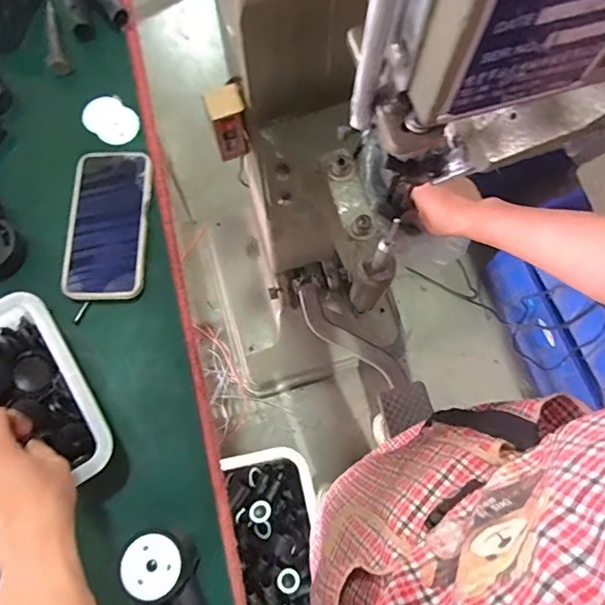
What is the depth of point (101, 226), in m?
0.526
